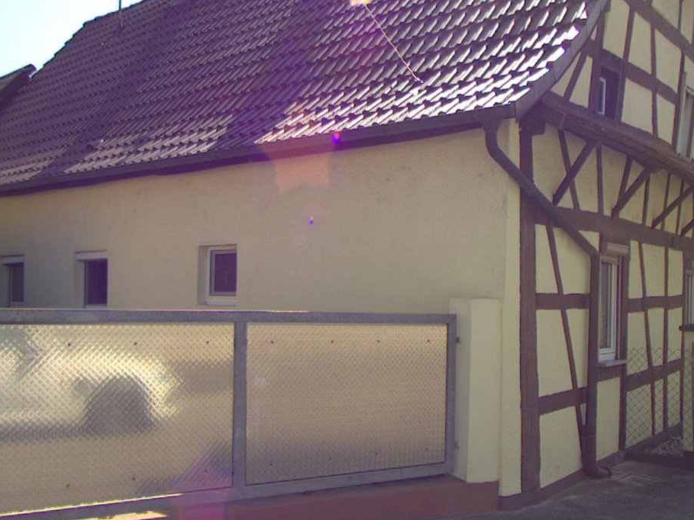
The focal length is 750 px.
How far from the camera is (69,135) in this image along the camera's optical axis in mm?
10270

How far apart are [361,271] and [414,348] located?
3.69 ft

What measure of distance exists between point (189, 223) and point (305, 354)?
337 centimetres

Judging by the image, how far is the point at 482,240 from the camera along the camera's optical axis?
235 inches

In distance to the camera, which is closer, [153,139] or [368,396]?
[368,396]

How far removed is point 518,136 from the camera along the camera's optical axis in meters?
6.19

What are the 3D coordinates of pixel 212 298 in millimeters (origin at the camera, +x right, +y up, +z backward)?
(-1424, -387, -7822)

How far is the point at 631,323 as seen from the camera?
8.16 meters

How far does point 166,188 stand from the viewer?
8.09m

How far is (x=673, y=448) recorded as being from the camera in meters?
8.27

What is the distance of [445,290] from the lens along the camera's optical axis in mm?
6132

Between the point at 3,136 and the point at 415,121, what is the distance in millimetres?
8719

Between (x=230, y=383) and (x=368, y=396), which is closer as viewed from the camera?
(x=230, y=383)

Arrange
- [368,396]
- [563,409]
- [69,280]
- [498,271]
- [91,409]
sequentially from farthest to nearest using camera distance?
[69,280], [563,409], [498,271], [368,396], [91,409]

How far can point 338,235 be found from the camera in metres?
6.74

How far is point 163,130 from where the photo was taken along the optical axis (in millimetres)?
8577

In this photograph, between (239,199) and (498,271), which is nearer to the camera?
(498,271)

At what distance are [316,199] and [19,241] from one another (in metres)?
5.18

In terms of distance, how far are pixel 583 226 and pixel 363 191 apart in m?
2.05

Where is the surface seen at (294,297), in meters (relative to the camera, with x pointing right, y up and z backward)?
(-0.50, -0.34, -6.99)

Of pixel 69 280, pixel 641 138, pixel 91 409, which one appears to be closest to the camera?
pixel 91 409

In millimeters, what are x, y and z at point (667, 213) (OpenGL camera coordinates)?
(3729, 514, -9216)

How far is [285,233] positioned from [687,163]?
5062 millimetres
